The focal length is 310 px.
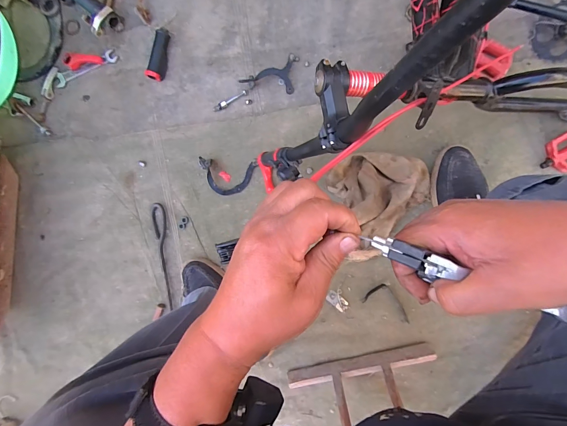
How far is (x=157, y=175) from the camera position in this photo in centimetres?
69.2

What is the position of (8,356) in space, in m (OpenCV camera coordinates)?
(-0.672, 0.349, 0.751)

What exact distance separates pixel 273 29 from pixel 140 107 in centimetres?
32.9

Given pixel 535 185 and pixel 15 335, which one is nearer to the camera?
pixel 535 185

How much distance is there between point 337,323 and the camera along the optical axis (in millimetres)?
688

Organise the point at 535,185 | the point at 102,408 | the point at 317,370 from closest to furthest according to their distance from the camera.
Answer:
the point at 102,408 → the point at 535,185 → the point at 317,370

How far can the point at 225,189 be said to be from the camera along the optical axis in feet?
2.222

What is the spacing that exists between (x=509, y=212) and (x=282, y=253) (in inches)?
5.79

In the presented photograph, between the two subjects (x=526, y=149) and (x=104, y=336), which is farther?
(x=104, y=336)

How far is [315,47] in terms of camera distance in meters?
0.638

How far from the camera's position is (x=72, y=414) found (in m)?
0.272

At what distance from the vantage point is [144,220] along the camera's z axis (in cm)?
70.5

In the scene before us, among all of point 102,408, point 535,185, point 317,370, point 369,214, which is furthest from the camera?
point 317,370

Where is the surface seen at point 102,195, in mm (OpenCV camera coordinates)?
(-408, -40, 693)

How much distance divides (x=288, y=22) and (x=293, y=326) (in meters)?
0.649

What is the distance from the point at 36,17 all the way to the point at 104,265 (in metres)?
0.547

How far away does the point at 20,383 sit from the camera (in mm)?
765

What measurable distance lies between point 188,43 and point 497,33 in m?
0.635

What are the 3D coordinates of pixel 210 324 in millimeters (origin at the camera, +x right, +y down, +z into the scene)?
(-51, 78, 214)

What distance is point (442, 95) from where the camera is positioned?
457mm

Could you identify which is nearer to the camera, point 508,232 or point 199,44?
point 508,232

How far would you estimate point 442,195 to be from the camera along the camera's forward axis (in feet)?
2.039

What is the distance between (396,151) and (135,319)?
28.20 inches
